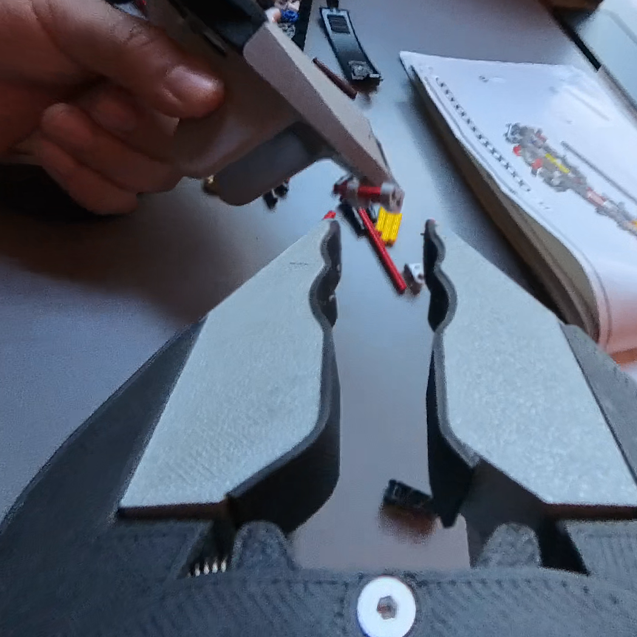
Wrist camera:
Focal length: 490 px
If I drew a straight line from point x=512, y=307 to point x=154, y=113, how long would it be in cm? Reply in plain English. ~16.1 cm
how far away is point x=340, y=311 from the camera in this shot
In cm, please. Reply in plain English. Somewhere near 24.0 cm.
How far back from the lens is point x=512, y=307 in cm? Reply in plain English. It's roughly 9.5 cm from the lens.
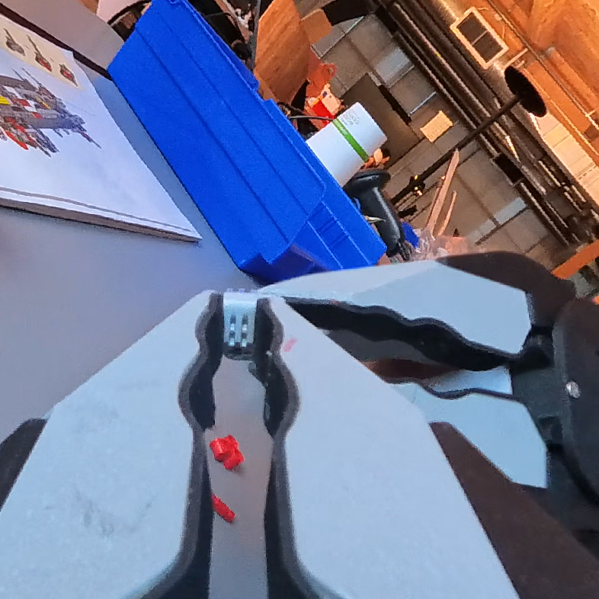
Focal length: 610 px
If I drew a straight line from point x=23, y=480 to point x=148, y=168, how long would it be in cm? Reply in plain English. ~44.6 cm
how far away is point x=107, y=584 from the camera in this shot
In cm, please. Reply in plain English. Somewhere near 6.5 cm.
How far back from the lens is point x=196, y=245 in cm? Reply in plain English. It's roughly 48.7 cm from the lens.
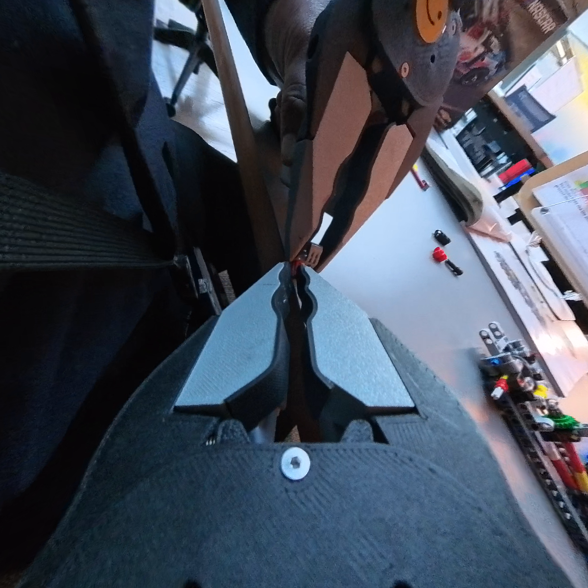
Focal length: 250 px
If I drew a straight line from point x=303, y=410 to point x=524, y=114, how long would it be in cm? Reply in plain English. ~316.6 cm
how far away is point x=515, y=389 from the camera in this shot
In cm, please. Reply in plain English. Somewhere near 21.1 cm.
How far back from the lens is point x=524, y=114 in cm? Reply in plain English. It's roughly 208.1 cm from the lens.
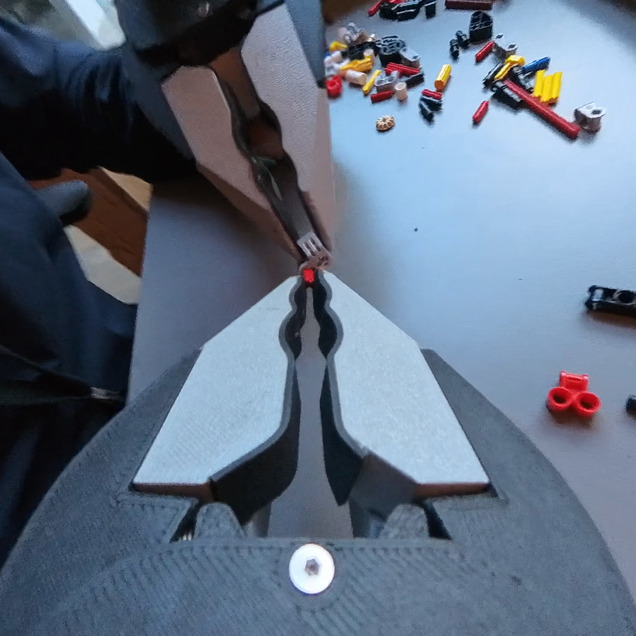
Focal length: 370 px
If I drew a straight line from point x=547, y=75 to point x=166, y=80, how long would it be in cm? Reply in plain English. ~21.1 cm
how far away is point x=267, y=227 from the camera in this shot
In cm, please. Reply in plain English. Somewhere near 15.7 cm.
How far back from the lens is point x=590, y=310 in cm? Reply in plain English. It's roughly 15.3 cm from the lens.
